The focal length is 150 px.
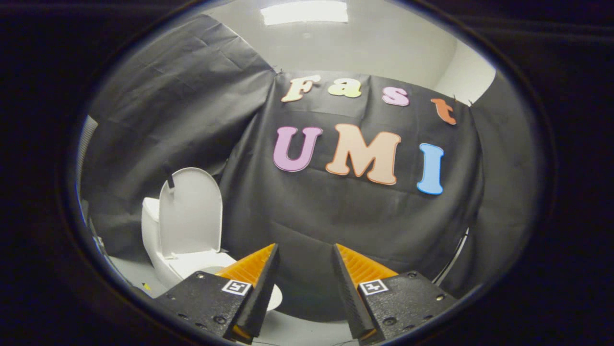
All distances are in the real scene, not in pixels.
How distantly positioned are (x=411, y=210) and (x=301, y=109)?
0.895 metres

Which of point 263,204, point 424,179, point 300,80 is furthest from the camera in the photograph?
point 300,80

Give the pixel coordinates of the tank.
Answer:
[151, 209]

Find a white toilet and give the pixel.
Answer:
(158, 250)

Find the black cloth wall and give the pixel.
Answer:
(336,216)

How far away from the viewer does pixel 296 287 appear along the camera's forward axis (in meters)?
0.583

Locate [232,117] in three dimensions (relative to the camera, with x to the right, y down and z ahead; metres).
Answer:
(-0.542, -0.462, 0.885)

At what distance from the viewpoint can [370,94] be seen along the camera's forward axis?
78.6 centimetres

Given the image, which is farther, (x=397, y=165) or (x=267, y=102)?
(x=267, y=102)

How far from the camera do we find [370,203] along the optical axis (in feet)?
2.110

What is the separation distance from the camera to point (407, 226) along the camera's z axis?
569 mm

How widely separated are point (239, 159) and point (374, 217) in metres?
0.830

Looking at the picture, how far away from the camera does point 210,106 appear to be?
754 millimetres

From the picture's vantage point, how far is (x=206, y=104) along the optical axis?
2.368ft

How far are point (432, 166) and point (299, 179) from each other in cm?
69.6

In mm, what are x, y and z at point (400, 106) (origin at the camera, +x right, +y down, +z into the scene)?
(529, -474, 709)

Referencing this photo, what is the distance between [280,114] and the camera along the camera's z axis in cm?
93.9

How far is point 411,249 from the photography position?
53.3 cm

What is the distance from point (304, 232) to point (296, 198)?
18.9 centimetres

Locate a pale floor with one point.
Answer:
[297,331]

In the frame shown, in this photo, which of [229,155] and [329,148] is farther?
[229,155]

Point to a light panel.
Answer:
(304,12)
